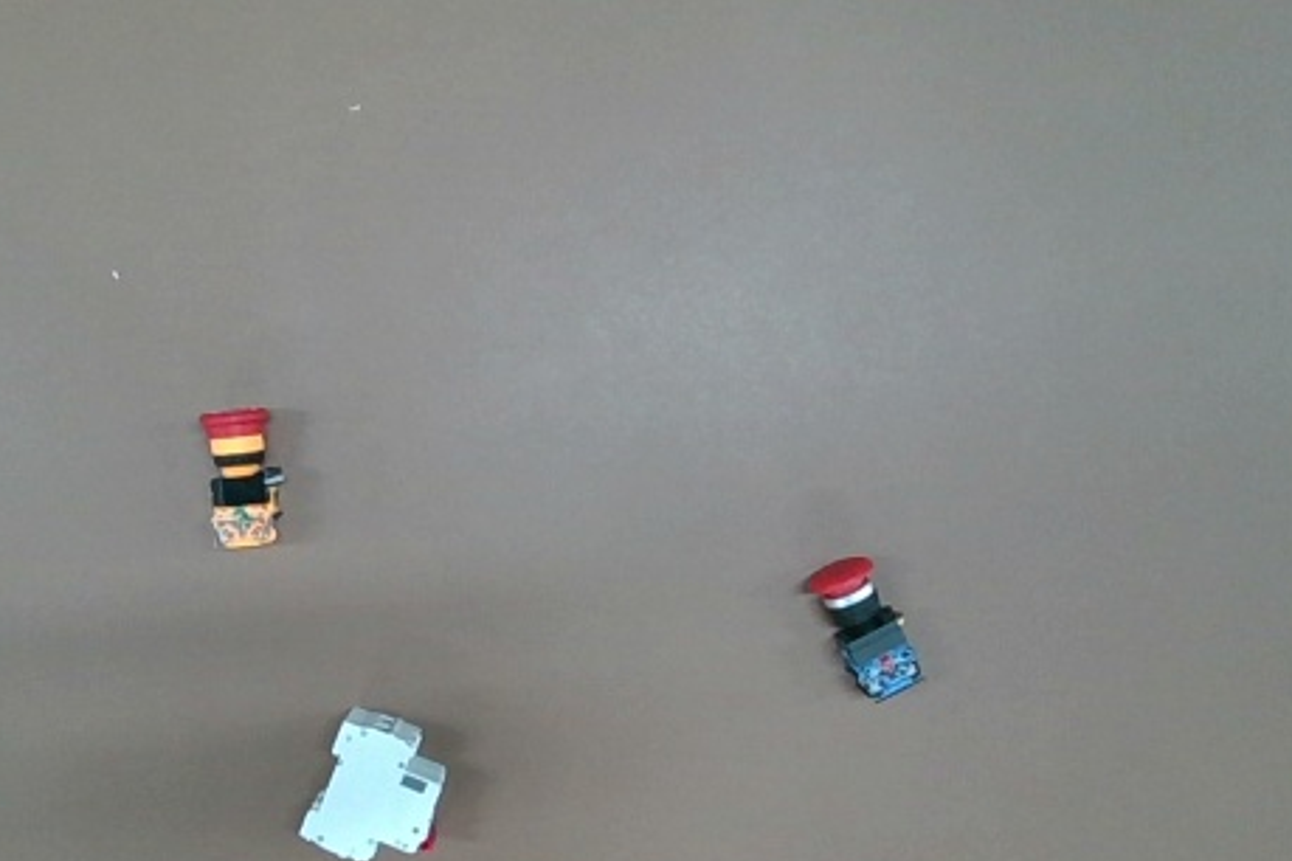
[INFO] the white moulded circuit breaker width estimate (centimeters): 6.2
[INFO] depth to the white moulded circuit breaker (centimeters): 61.9
